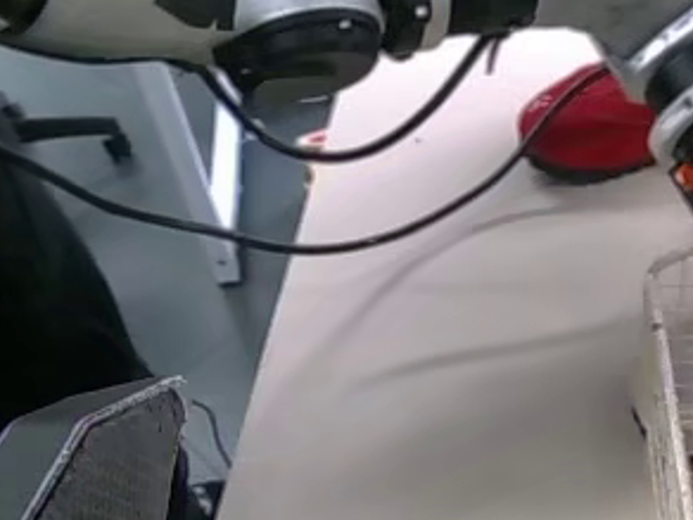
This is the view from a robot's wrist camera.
The Euclidean distance from the surface at (660, 345) to the surface at (501, 153) measures 28.0 cm.
The Euclidean distance from the surface at (627, 499) to the surface at (107, 29) measures 25.4 cm.
The Euclidean distance from the surface at (454, 1) to the surface at (468, 300) measures 14.8 cm.
